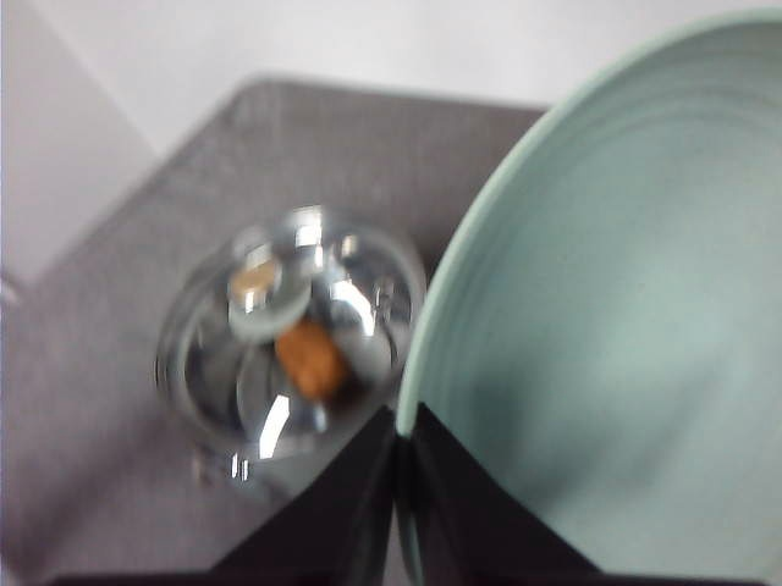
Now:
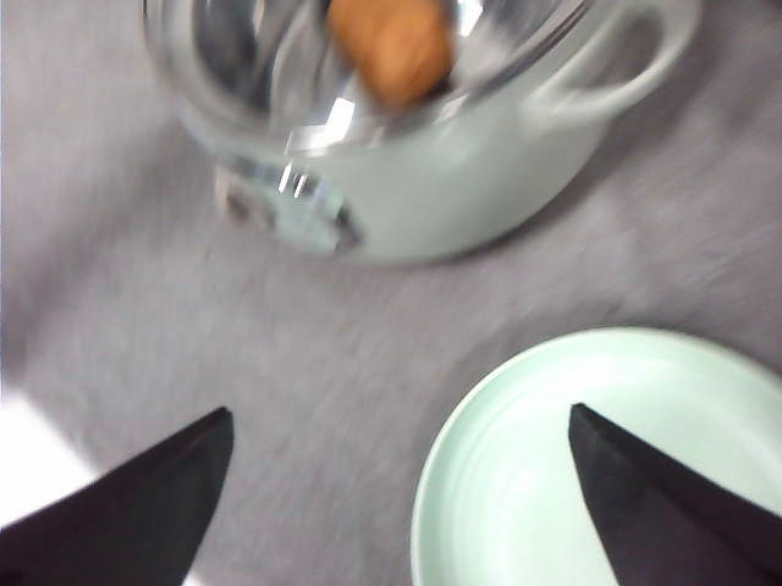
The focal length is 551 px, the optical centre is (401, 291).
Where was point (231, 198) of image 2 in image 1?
[202, 476]
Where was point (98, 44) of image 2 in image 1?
[123, 322]
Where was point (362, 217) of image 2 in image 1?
[282, 489]
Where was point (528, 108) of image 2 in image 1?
hidden
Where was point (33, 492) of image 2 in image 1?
out of view
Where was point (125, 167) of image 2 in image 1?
[133, 421]
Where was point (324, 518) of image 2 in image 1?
out of view
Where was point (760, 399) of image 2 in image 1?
out of view
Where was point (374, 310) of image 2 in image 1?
hidden
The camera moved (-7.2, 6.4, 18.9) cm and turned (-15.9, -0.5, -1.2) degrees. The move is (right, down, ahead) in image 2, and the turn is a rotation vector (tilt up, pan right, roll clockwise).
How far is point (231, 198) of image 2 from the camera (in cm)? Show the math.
Same point in image 1: (202, 476)
Lens distortion: small
Without the rotation = (202, 476) rotated by (15.9, 0.5, 1.2) degrees = (215, 312)
Parallax in y = 312 - 198 = 114 px
Pixels from centre = 312 - 291 = 21 px
Depth = (focal length * move down - pixels from centre * move ahead) / parallax = (551 * 6.4 - 21 * 18.9) / 114 = (3526.4 - 396.9) / 114 = 3129.5 / 114 = 27.5 cm
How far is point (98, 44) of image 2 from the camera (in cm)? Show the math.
Same point in image 1: (123, 322)
Lens distortion: small
Without the rotation = (123, 322) rotated by (15.9, 0.5, 1.2) degrees = (123, 161)
Parallax in y = 161 - 44 = 117 px
Pixels from centre = 161 - 291 = -130 px
Depth = (focal length * move down - pixels from centre * move ahead) / parallax = (551 * 6.4 - (-130) * 18.9) / 117 = (3526.4 - (-2457)) / 117 = 5983.4 / 117 = 51.1 cm
